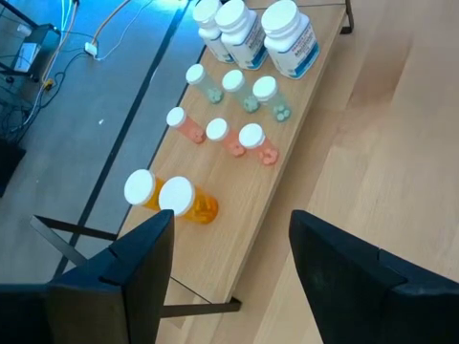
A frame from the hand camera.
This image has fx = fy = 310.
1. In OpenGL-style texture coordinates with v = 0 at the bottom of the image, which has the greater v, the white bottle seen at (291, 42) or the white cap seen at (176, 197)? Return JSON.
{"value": "the white bottle"}
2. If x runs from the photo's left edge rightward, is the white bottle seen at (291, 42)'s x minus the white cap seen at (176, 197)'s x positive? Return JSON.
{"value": "yes"}
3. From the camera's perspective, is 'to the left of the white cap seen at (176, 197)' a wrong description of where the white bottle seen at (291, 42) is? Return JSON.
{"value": "yes"}
